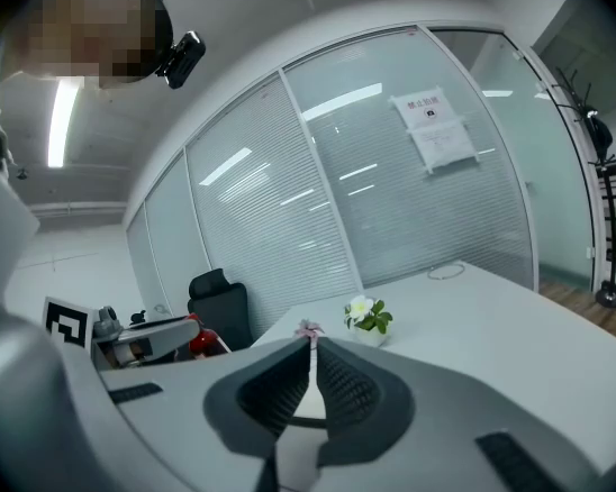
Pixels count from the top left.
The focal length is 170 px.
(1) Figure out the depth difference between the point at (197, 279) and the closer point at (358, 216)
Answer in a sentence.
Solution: How much farther the point at (197, 279) is than the point at (358, 216) from the camera: 248 millimeters.
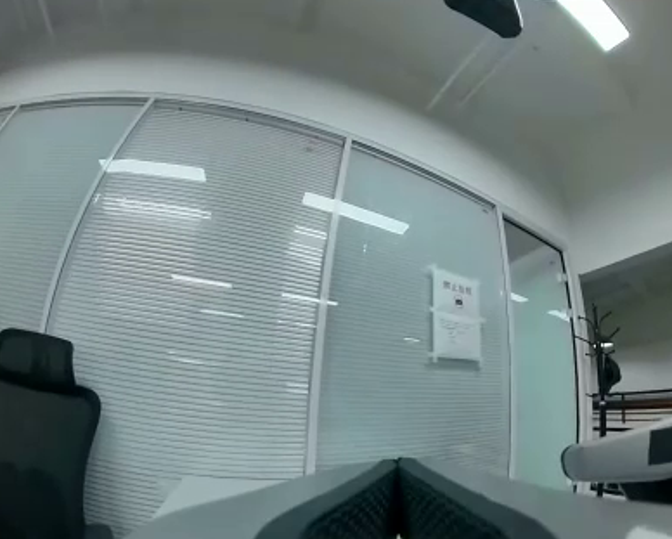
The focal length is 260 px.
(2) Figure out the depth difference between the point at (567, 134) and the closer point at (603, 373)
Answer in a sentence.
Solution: How much farther the point at (567, 134) is than the point at (603, 373) from the camera: 807 millimeters.
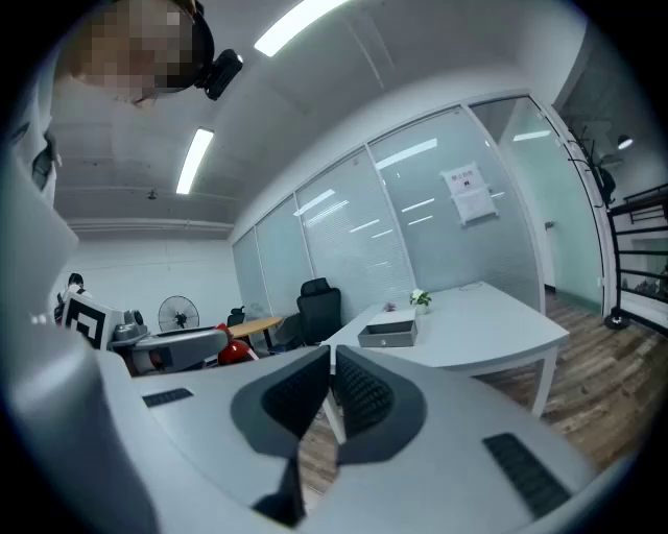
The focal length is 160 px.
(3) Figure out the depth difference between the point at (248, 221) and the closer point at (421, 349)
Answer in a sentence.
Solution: How much farther the point at (248, 221) is than the point at (421, 349) from the camera: 2183 millimeters.
